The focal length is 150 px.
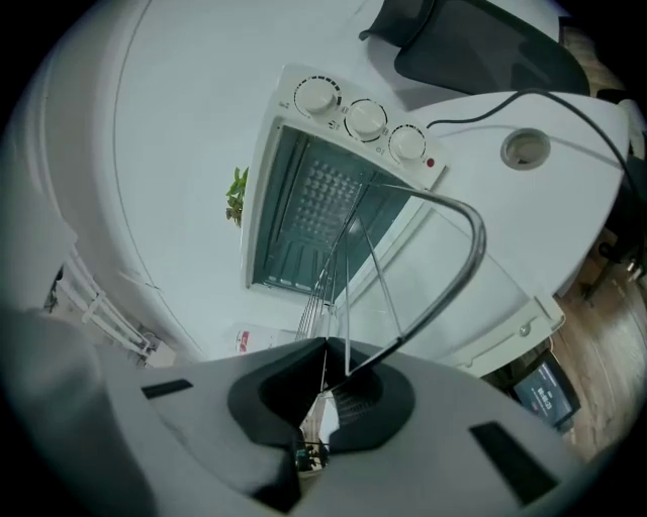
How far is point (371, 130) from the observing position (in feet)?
0.451

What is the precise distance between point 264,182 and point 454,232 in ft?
0.870

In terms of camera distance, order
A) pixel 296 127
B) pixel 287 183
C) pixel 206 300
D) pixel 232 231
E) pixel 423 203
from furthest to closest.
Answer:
pixel 206 300 → pixel 232 231 → pixel 287 183 → pixel 423 203 → pixel 296 127

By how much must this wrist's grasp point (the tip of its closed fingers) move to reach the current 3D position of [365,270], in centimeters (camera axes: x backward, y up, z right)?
(-19.1, 3.5, 8.8)

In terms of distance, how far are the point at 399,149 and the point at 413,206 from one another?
92 mm

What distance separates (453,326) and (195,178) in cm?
91.6

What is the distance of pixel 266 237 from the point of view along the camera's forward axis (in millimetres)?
314

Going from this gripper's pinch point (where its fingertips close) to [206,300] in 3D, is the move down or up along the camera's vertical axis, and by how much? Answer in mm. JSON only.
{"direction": "down", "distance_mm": 284}

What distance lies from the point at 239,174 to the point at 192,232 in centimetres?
66.9

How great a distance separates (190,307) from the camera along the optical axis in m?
1.201

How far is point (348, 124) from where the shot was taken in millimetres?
145

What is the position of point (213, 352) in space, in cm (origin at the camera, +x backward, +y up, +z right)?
(-220.3, -169.7, -203.5)

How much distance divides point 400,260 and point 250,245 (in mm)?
263

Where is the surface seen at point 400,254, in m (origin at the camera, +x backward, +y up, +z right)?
(-0.242, 0.010, 0.129)

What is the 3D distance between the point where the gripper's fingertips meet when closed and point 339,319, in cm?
26.7

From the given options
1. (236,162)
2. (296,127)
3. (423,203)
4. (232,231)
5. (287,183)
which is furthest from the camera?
(232,231)

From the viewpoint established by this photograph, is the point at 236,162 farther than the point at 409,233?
Yes

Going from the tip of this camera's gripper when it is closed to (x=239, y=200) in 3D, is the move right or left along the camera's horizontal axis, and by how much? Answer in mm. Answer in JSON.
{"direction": "left", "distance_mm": 191}

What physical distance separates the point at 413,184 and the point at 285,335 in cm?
147.4

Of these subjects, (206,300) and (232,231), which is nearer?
(232,231)

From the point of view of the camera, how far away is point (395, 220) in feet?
0.802

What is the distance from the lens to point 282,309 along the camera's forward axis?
112.5cm

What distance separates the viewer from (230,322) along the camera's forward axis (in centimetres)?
132.8

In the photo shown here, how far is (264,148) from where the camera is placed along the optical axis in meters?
0.161

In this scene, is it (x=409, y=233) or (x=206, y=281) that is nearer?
(x=409, y=233)

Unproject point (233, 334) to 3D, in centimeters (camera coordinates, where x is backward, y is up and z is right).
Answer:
(-120.6, -67.9, -83.9)

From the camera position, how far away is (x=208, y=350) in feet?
7.105
